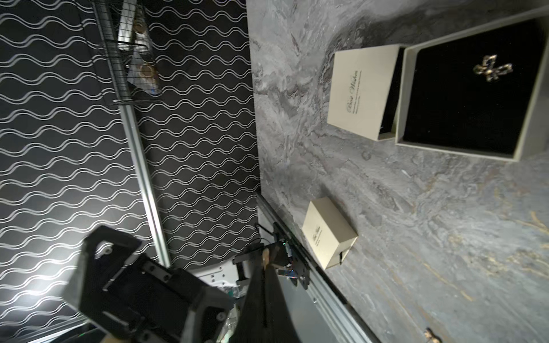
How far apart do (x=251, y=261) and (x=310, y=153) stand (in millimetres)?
287

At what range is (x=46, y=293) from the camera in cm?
61.4

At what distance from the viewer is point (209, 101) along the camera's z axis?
0.66 metres

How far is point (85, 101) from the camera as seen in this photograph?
53.8 centimetres

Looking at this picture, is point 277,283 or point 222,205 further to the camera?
point 222,205

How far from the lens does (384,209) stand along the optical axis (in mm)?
235

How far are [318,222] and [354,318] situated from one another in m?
0.17

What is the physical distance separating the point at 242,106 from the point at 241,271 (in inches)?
19.88

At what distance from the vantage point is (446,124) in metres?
0.14

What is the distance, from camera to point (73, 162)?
1.838ft

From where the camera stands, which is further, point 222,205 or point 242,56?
point 222,205

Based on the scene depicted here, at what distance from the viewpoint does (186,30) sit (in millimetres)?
594

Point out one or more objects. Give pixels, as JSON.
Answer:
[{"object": "loose earring", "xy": [429, 333]}]

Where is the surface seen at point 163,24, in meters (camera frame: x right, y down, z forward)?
(-0.305, -0.397, 0.571)

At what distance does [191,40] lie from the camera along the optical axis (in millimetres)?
604

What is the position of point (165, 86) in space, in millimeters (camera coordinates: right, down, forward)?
(-316, -239, 605)

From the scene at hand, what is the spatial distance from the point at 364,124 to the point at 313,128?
6.01 inches

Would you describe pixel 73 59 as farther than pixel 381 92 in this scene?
Yes
